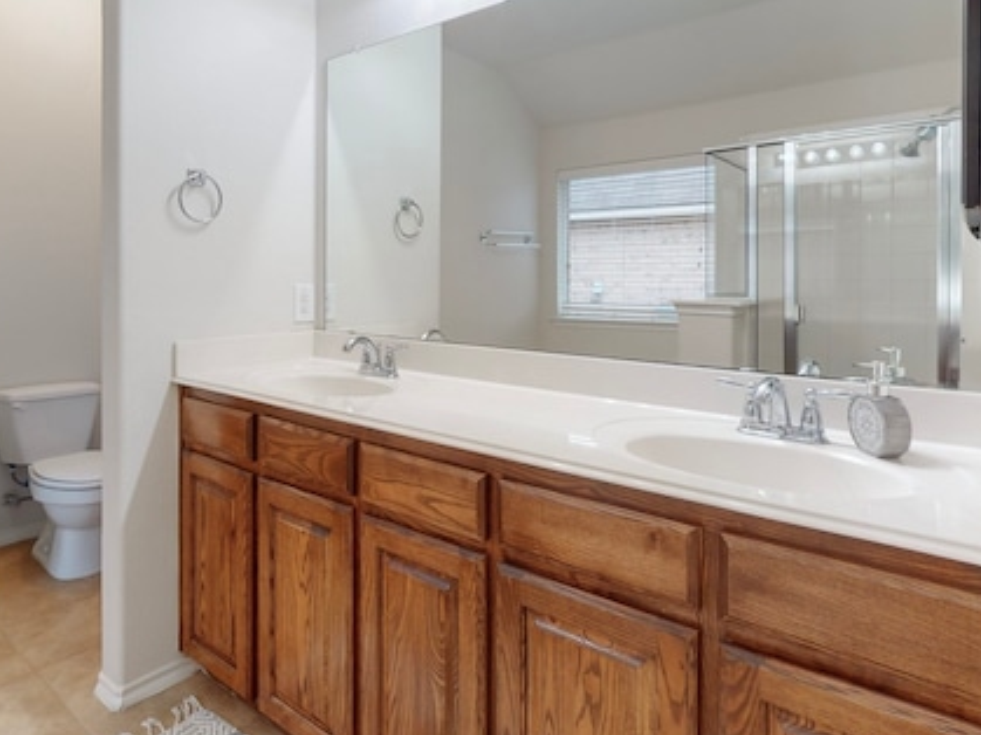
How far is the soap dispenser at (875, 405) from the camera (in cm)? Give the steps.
Opposite edges: (870, 364), (907, 452)
True span ≈ 15.9 cm
Span in pixels = √((907 − 870)² + (452 − 364)²) = 95 px
Focal length ≈ 670 px
Distance = focal length × true span / span in pixels = 670 × 15.9 / 95 = 112.1 cm
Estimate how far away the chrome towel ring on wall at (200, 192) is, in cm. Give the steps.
Opposite edges: (197, 168), (197, 227)
True span ≈ 18.1 cm
Span in pixels = 227 − 168 = 59 px
Distance = focal length × true span / span in pixels = 670 × 18.1 / 59 = 205.5 cm
